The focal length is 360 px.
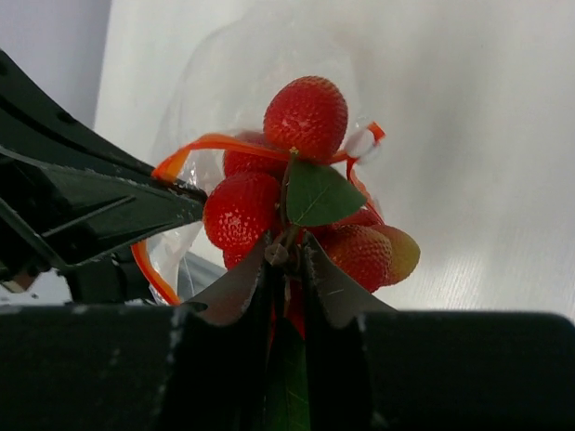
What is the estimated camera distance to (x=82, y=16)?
71.8cm

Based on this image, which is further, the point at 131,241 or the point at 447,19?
the point at 447,19

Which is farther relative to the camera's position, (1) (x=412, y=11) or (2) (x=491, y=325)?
(1) (x=412, y=11)

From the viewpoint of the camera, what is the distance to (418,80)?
390mm

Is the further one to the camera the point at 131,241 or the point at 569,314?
the point at 569,314

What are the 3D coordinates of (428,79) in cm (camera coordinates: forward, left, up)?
(38.5, -15.0, 14.7)

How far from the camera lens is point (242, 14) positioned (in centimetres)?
52.9

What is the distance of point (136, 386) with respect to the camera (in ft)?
0.12

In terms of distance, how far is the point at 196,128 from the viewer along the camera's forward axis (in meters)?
0.57

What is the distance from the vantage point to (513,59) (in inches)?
13.59

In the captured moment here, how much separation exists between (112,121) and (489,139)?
2.220ft

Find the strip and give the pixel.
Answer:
(204, 145)

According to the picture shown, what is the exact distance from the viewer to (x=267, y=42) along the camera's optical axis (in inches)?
19.62

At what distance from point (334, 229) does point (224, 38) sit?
1.564 ft

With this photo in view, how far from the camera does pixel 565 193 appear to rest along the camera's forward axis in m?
0.33

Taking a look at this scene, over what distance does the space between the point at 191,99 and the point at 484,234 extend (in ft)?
1.54

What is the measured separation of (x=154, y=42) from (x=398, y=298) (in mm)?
599

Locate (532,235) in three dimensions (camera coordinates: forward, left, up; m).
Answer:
(0.341, -0.229, -0.018)
